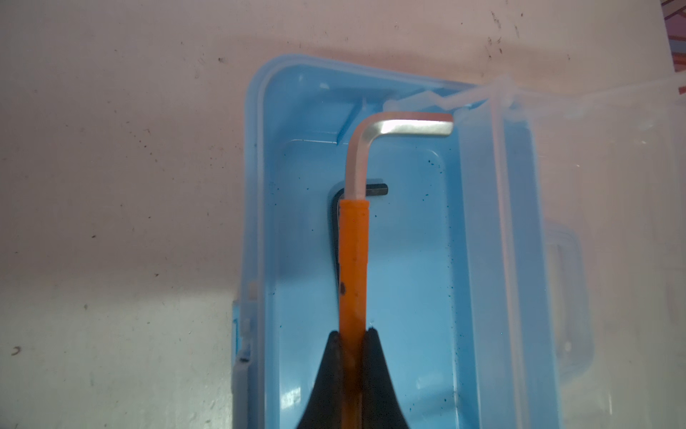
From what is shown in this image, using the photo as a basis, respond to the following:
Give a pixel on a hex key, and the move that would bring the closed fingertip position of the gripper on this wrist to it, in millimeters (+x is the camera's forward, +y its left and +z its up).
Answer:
(354, 260), offset (-6, -4, 34)

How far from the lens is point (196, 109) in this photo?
0.518 feet

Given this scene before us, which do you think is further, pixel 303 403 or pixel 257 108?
pixel 303 403

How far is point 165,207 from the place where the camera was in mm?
148

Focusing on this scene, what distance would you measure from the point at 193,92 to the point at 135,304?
12.7 centimetres

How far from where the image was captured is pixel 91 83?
144mm

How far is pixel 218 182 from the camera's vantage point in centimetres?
15.7

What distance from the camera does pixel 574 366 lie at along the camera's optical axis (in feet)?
0.730

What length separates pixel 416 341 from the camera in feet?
0.595

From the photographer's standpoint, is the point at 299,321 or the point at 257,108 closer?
the point at 257,108

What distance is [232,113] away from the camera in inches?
6.44

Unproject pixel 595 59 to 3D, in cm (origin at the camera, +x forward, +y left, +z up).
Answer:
(27.8, -29.2, 16.4)

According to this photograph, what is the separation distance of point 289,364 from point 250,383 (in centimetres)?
7.6

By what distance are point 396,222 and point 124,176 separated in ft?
0.590

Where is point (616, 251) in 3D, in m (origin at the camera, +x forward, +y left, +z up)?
(0.253, -0.288, -0.041)

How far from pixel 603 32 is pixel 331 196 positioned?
39.1 cm

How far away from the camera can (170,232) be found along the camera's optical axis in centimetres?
14.7
